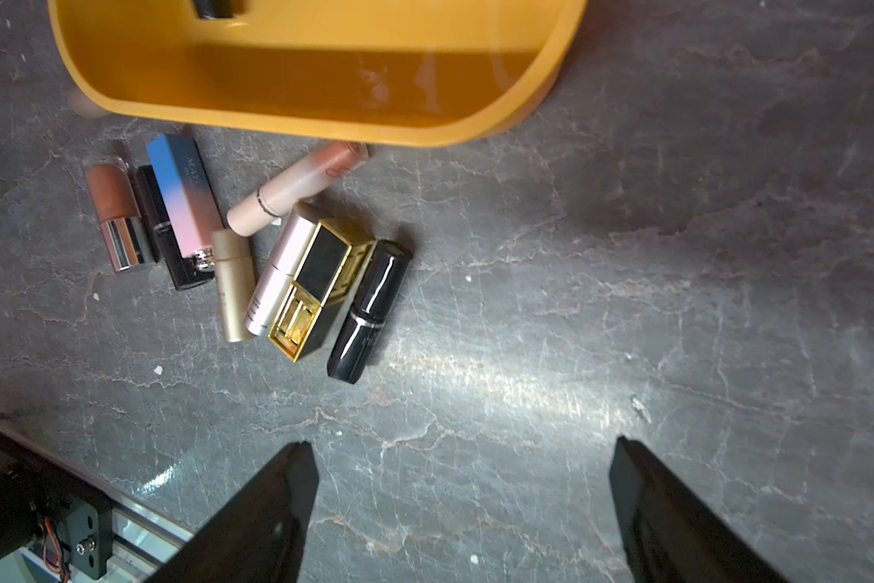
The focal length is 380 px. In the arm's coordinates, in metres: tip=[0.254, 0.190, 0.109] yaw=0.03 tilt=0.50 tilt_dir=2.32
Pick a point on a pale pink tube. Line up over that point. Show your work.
Pale pink tube: at (328, 165)
Going straight down, the gripper lands at: (529, 340)
Gap right in the image ≈ -0.104 m
Gap up in the image ≈ 0.081 m
Image right, in the arm's axes = (cos(yaw), sin(yaw)) = (cos(0.03), sin(0.03)) = (1.000, 0.030)
Image up, in the arm's axes = (-sin(yaw), cos(yaw)) = (-0.030, 1.000)
Move = gap right · image right + gap up · image up = -0.104 · (1.000, 0.030) + 0.081 · (-0.030, 1.000) = (-0.106, 0.078) m
New position = tip + move = (0.254, 0.190) + (-0.106, 0.078) = (0.148, 0.268) m
Length of the move = √((-0.106)² + 0.078²) = 0.132 m
Already lined up (within 0.02 m)? 0.132 ≥ 0.02, so no
